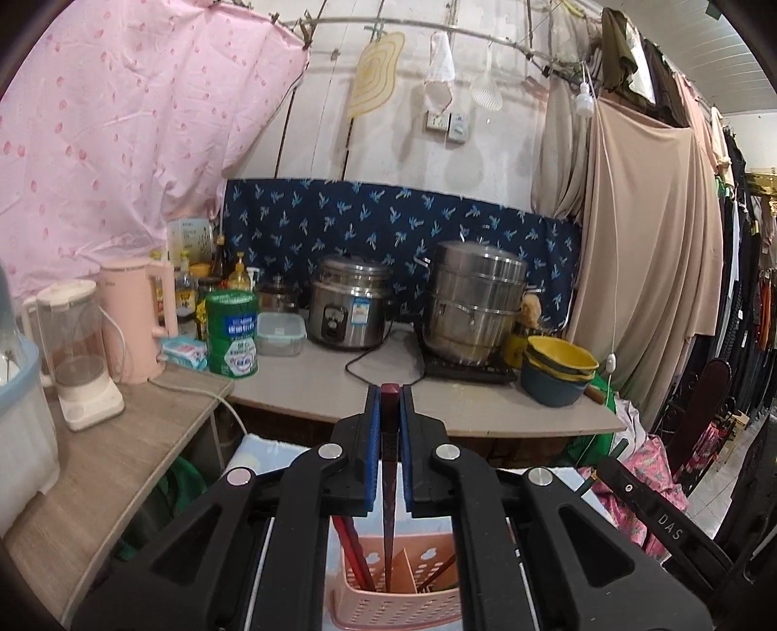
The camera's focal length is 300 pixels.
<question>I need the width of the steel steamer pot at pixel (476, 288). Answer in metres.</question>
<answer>~0.266 m</answer>
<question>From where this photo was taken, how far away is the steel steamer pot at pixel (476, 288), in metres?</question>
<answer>~0.733 m</answer>
